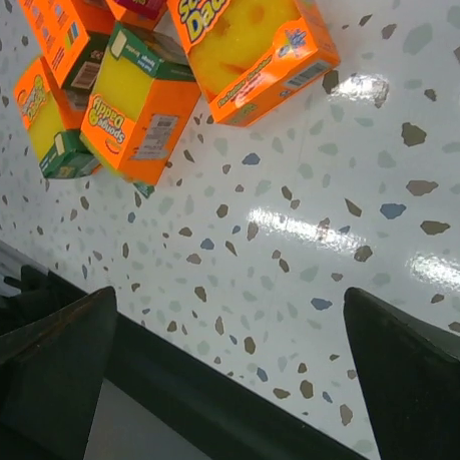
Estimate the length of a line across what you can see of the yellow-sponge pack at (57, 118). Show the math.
Physical size ≈ 13.4 cm
Edge pixels: (38, 59), (77, 176)
Size in the image = √((77 − 38)² + (176 − 59)²) = 123 px
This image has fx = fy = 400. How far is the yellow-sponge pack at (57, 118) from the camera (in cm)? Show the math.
Distance = focal length × physical size / size in the image = 400 × 13.4 / 123 = 43.6 cm
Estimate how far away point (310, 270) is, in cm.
35.2
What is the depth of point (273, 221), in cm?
36.6
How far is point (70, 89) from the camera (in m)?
0.423
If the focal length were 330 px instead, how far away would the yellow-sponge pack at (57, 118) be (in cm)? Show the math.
Distance = focal length × physical size / size in the image = 330 × 13.4 / 123 = 36.0 cm
